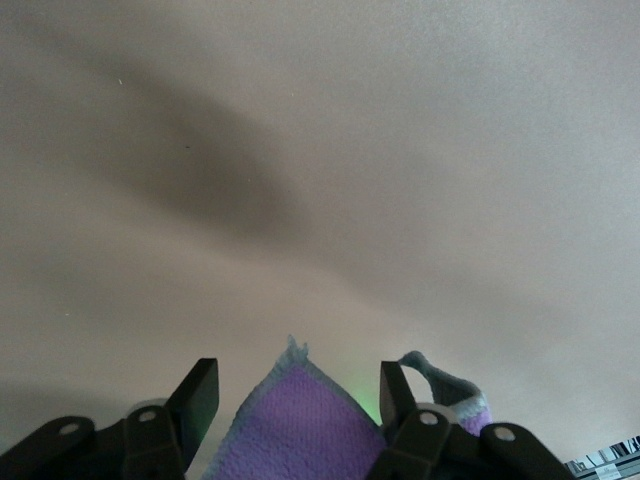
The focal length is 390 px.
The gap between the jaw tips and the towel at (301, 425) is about 2.2 centimeters.
